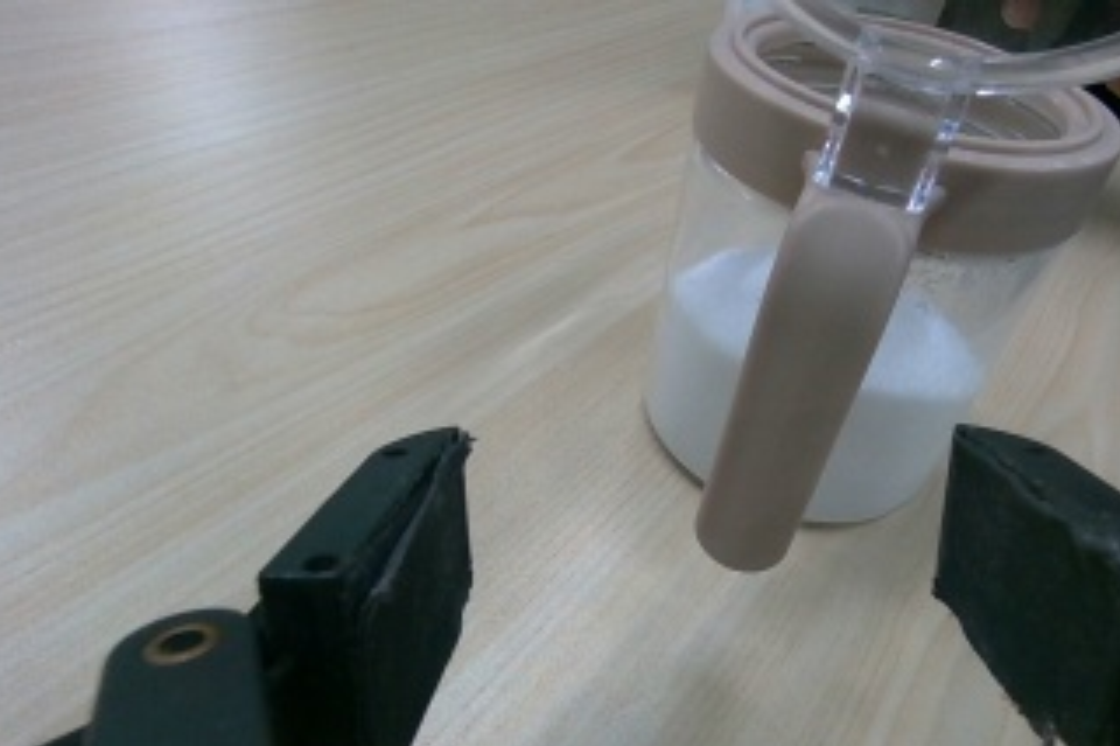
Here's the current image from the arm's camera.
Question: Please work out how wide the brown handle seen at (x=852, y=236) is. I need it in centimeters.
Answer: 1.6cm

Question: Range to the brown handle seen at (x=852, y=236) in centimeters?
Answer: 10.3cm

